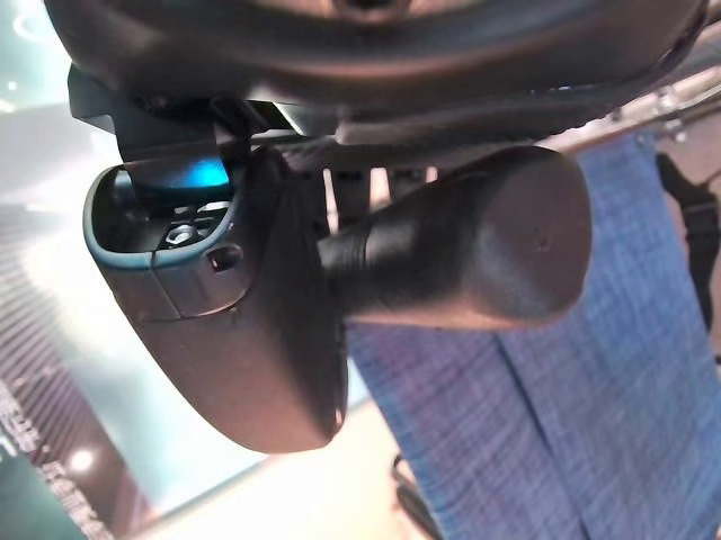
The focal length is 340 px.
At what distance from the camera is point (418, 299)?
0.257ft

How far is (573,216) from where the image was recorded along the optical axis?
2.74 inches

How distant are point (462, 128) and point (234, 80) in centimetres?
4.2

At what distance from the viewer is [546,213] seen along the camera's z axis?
0.067 meters

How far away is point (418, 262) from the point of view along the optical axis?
0.075 meters

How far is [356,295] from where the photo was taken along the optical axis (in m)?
0.098

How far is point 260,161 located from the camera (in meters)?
0.065

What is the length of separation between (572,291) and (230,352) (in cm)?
7.1

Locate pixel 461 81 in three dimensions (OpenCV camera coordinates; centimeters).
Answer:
(1.6, -3.1, 5.3)

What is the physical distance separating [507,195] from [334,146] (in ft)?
0.173

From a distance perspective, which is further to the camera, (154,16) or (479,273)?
(479,273)

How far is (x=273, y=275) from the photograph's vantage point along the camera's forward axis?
6.4 centimetres

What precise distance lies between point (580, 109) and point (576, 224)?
0.022 meters

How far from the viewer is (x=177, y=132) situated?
58 millimetres

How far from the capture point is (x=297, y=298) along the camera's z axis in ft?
0.234

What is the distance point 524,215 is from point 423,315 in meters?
0.031

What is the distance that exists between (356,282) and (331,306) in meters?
0.010

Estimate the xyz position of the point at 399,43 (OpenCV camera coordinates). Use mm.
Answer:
(5, -33, 47)

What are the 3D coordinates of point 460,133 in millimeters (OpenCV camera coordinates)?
(21, -30, 70)

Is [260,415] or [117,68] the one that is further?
[260,415]
